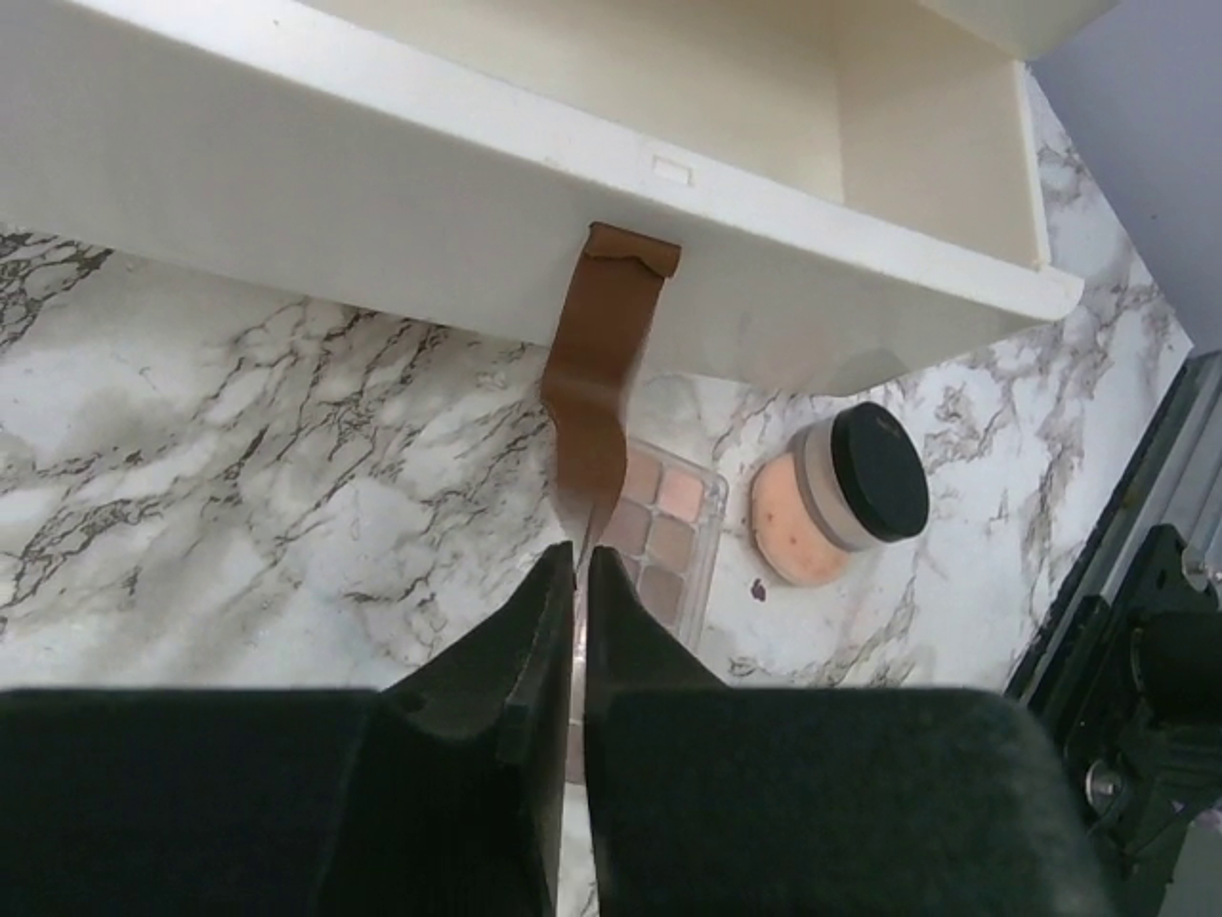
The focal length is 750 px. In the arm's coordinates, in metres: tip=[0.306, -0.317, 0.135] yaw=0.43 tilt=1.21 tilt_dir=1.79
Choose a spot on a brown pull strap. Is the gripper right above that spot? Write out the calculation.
Brown pull strap: at (608, 344)
Spot straight below the gripper: (425, 612)
Offset right in the picture ~ -0.001 m
Offset up in the picture ~ 0.042 m
Picture right, in the arm's axes = (cos(yaw), sin(yaw)) = (cos(0.43), sin(0.43)) = (0.909, 0.417)
Picture up, in the arm's axes = (-sin(yaw), cos(yaw)) = (-0.417, 0.909)
Move = offset right * picture right + offset up * picture up = -0.001 * (0.909, 0.417) + 0.042 * (-0.417, 0.909) = (-0.018, 0.038) m
Target = tip + move = (0.306, -0.317) + (-0.018, 0.038) = (0.288, -0.279) m
Distance to move = sqrt((-0.018)**2 + 0.038**2) = 0.042 m
Lined up (within 0.02 m)? 0.042 >= 0.02, so no
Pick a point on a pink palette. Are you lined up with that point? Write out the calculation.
Pink palette: at (659, 526)
Spot straight below the gripper: (425, 612)
Offset right in the picture ~ 0.090 m
Offset up in the picture ~ 0.037 m
Picture right, in the arm's axes = (cos(yaw), sin(yaw)) = (cos(0.43), sin(0.43)) = (0.909, 0.417)
Picture up, in the arm's axes = (-sin(yaw), cos(yaw)) = (-0.417, 0.909)
Move = offset right * picture right + offset up * picture up = 0.090 * (0.909, 0.417) + 0.037 * (-0.417, 0.909) = (0.066, 0.071) m
Target = tip + move = (0.306, -0.317) + (0.066, 0.071) = (0.372, -0.246) m
Distance to move = sqrt(0.066**2 + 0.071**2) = 0.097 m
Lined up (within 0.02 m)? 0.097 >= 0.02, so no
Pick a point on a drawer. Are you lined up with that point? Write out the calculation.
Drawer: at (459, 184)
Spot straight below the gripper: (425, 612)
Offset right in the picture ~ -0.035 m, ignoring height (the point only appears right of the landing spot because of the viewpoint)
Offset up in the picture ~ 0.062 m
Picture right, in the arm's axes = (cos(yaw), sin(yaw)) = (cos(0.43), sin(0.43)) = (0.909, 0.417)
Picture up, in the arm's axes = (-sin(yaw), cos(yaw)) = (-0.417, 0.909)
Move = offset right * picture right + offset up * picture up = -0.035 * (0.909, 0.417) + 0.062 * (-0.417, 0.909) = (-0.058, 0.042) m
Target = tip + move = (0.306, -0.317) + (-0.058, 0.042) = (0.248, -0.275) m
Distance to move = sqrt((-0.058)**2 + 0.042**2) = 0.072 m
Lined up (within 0.02 m)? 0.072 >= 0.02, so no
